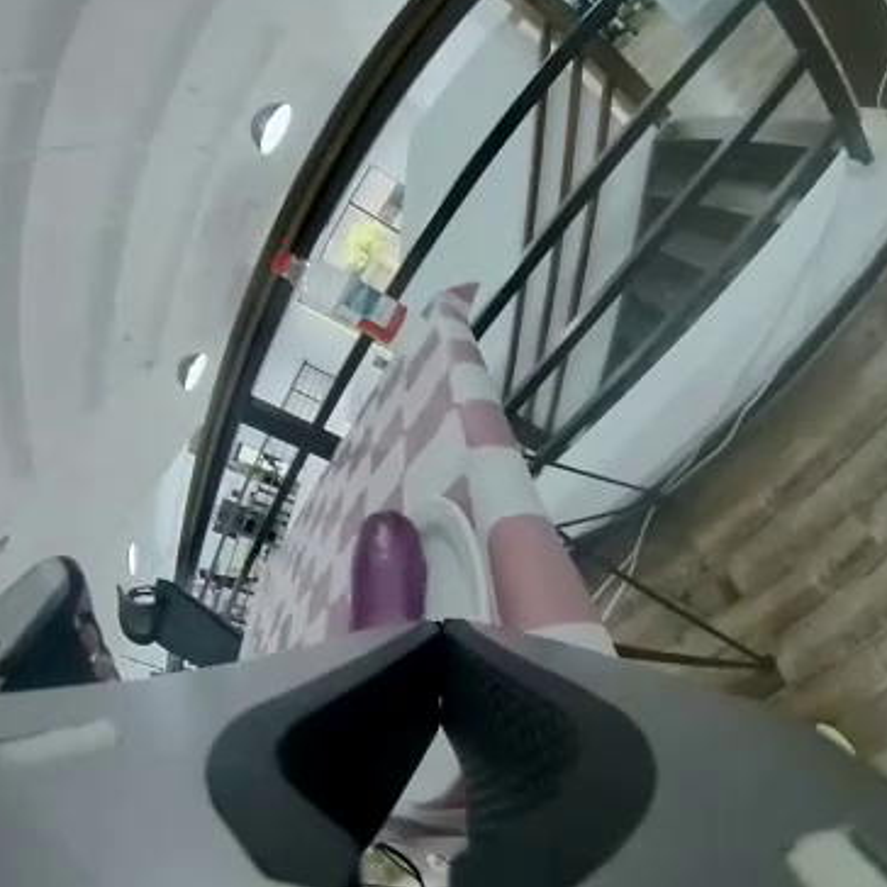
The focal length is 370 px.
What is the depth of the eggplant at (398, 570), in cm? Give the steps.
Real size ≈ 4.7 cm
Edges: (352, 570), (425, 570)
Apparent size = 425 − 352 = 73 px
Depth = focal length × real size / apparent size = 370 × 4.7 / 73 = 23.8 cm
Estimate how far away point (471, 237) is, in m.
1.925
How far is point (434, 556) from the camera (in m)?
0.252
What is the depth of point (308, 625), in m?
0.473
